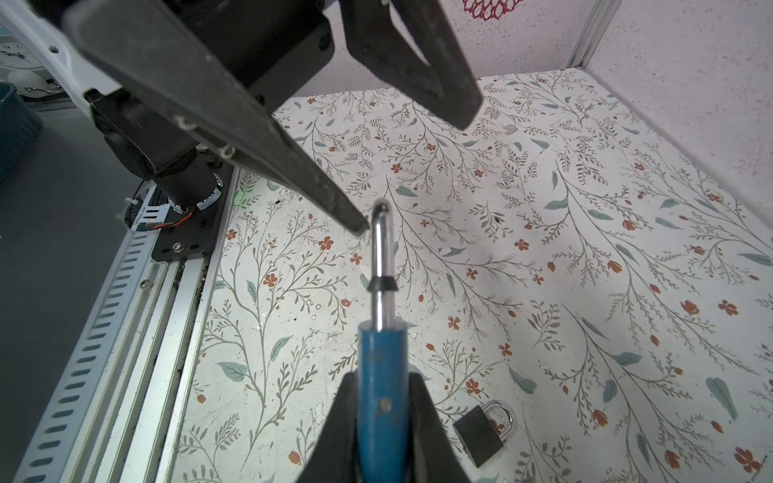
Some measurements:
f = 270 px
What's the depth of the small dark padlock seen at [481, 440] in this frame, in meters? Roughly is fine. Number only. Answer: 0.23
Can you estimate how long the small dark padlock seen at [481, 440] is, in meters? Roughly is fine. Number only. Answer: 0.05
